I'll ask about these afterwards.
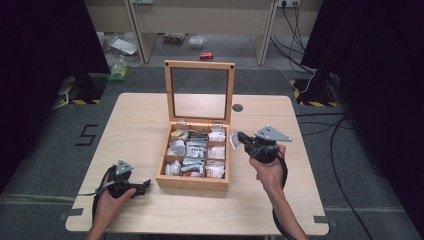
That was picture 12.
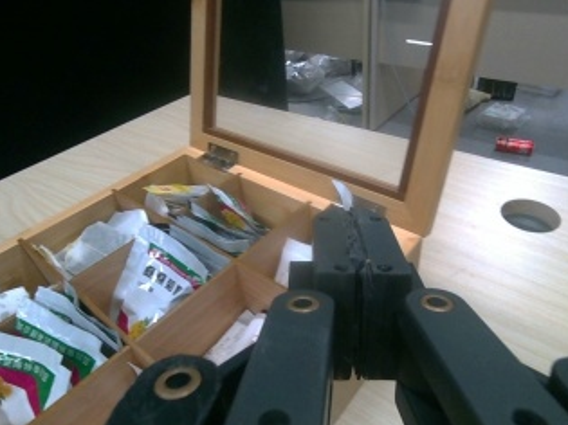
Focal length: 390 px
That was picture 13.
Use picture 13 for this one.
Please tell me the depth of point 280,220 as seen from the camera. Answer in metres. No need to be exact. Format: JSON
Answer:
{"value_m": 0.30}
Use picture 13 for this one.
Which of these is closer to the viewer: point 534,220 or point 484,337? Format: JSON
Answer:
{"value": "point 484,337"}
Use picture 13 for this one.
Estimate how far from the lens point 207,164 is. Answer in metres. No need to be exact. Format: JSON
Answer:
{"value_m": 0.33}
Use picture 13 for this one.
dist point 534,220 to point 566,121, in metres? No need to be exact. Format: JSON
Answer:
{"value_m": 1.79}
